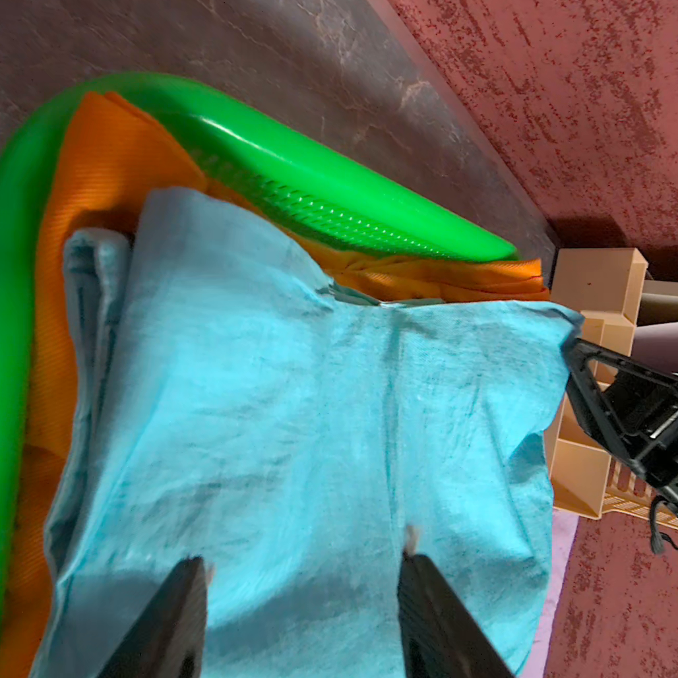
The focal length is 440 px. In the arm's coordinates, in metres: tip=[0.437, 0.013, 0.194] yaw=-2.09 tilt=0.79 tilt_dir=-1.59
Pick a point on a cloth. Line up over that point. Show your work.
Cloth: at (301, 421)
Spot straight below the gripper: (189, 486)
Gap right in the image ≈ 0.048 m
Gap up in the image ≈ 0.008 m
Image right, in the arm's axes = (cos(yaw), sin(yaw)) = (cos(-2.09), sin(-2.09)) = (-0.496, -0.868)
Image up, in the arm's axes = (-sin(yaw), cos(yaw)) = (0.868, -0.496)
Move = gap right × image right + gap up × image up = 0.048 × (-0.496, -0.868) + 0.008 × (0.868, -0.496) = (-0.017, -0.046) m
Goal = tip + move = (0.437, 0.013) + (-0.017, -0.046) = (0.420, -0.033) m
Distance to move = √((-0.017)² + (-0.046)²) = 0.049 m
Lined up to begin with (within 0.02 m)? 0.049 ≥ 0.02, so no
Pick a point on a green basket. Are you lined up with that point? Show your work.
Green basket: at (310, 188)
Spot straight below the gripper: (189, 486)
Gap right in the image ≈ 0.084 m
Gap up in the image ≈ 0.095 m
Image right, in the arm's axes = (cos(yaw), sin(yaw)) = (cos(-2.09), sin(-2.09)) = (-0.496, -0.868)
Image up, in the arm's axes = (-sin(yaw), cos(yaw)) = (0.868, -0.496)
Move = gap right × image right + gap up × image up = 0.084 × (-0.496, -0.868) + 0.095 × (0.868, -0.496) = (0.041, -0.120) m
Goal = tip + move = (0.437, 0.013) + (0.041, -0.120) = (0.478, -0.107) m
Distance to move = √(0.041² + (-0.120)²) = 0.127 m
Lined up (within 0.02 m)? 0.127 ≥ 0.02, so no
